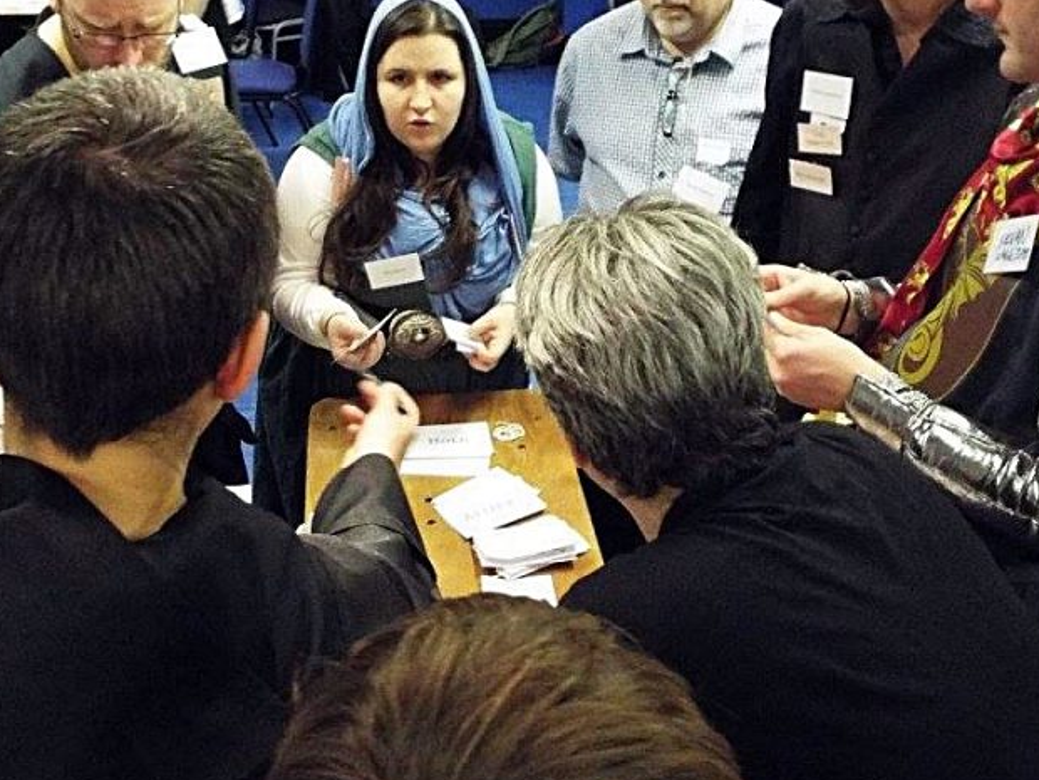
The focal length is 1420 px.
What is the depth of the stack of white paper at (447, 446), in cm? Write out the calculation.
Edge pixels: (403, 456), (494, 452)
Real size ≈ 17.3 cm
Size in the image = √((494 − 403)² + (456 − 452)²) = 91 px
Distance = focal length × real size ÷ size in the image = 1420 × 17.3 ÷ 91 = 270.0 cm
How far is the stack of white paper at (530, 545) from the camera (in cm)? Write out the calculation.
Edge pixels: (478, 563), (578, 531)
Real size ≈ 17.7 cm
Size in the image = √((578 − 478)² + (563 − 531)²) = 105 px
Distance = focal length × real size ÷ size in the image = 1420 × 17.7 ÷ 105 = 239.4 cm
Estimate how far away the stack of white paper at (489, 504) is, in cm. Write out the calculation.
Edge pixels: (447, 525), (532, 485)
Real size ≈ 16.6 cm
Size in the image = √((532 − 447)² + (525 − 485)²) = 94 px
Distance = focal length × real size ÷ size in the image = 1420 × 16.6 ÷ 94 = 250.8 cm
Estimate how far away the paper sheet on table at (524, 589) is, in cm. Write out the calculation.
Edge pixels: (479, 577), (556, 591)
Real size ≈ 12.8 cm
Size in the image = √((556 − 479)² + (591 − 577)²) = 78 px
Distance = focal length × real size ÷ size in the image = 1420 × 12.8 ÷ 78 = 233.0 cm
